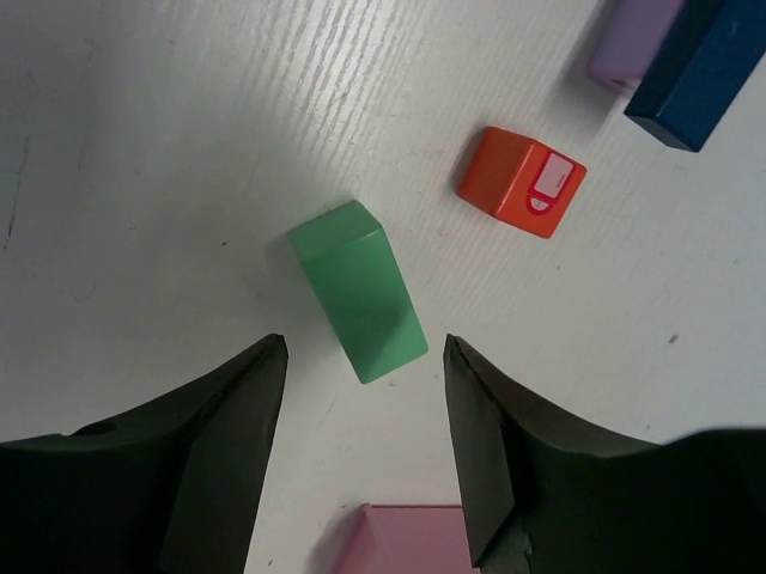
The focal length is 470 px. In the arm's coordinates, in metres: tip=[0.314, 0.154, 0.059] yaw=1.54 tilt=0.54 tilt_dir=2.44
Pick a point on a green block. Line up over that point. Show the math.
Green block: at (341, 245)
Spot straight below the gripper: (348, 321)
Gap right in the picture ≈ -0.002 m
Gap up in the picture ≈ 0.028 m
Picture right, in the arm's axes = (cos(yaw), sin(yaw)) = (cos(1.54), sin(1.54)) = (0.031, 1.000)
Picture up, in the arm's axes = (-sin(yaw), cos(yaw)) = (-1.000, 0.031)
Move = gap right × picture right + gap up × picture up = -0.002 × (0.031, 1.000) + 0.028 × (-1.000, 0.031) = (-0.028, -0.001) m
Goal = tip + move = (0.314, 0.154) + (-0.028, -0.001) = (0.286, 0.153) m
Length of the move = √((-0.028)² + (-0.001)²) = 0.028 m
Lined up before moving (within 0.02 m)? 0.028 ≥ 0.02, so no
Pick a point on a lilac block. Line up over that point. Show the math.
Lilac block: at (639, 26)
Spot straight below the gripper: (348, 321)
Gap right in the picture ≈ 0.111 m
Gap up in the picture ≈ 0.092 m
Picture right, in the arm's axes = (cos(yaw), sin(yaw)) = (cos(1.54), sin(1.54)) = (0.031, 1.000)
Picture up, in the arm's axes = (-sin(yaw), cos(yaw)) = (-1.000, 0.031)
Move = gap right × picture right + gap up × picture up = 0.111 × (0.031, 1.000) + 0.092 × (-1.000, 0.031) = (-0.089, 0.114) m
Goal = tip + move = (0.314, 0.154) + (-0.089, 0.114) = (0.225, 0.268) m
Length of the move = √((-0.089)² + 0.114²) = 0.145 m
Lined up before moving (within 0.02 m)? 0.145 ≥ 0.02, so no
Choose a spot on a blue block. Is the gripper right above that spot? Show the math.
Blue block: at (713, 47)
Spot straight below the gripper: (348, 321)
Gap right in the picture ≈ 0.114 m
Gap up in the picture ≈ 0.086 m
Picture right, in the arm's axes = (cos(yaw), sin(yaw)) = (cos(1.54), sin(1.54)) = (0.031, 1.000)
Picture up, in the arm's axes = (-sin(yaw), cos(yaw)) = (-1.000, 0.031)
Move = gap right × picture right + gap up × picture up = 0.114 × (0.031, 1.000) + 0.086 × (-1.000, 0.031) = (-0.082, 0.117) m
Goal = tip + move = (0.314, 0.154) + (-0.082, 0.117) = (0.232, 0.271) m
Length of the move = √((-0.082)² + 0.117²) = 0.143 m
Lined up (within 0.02 m)? 0.143 ≥ 0.02, so no
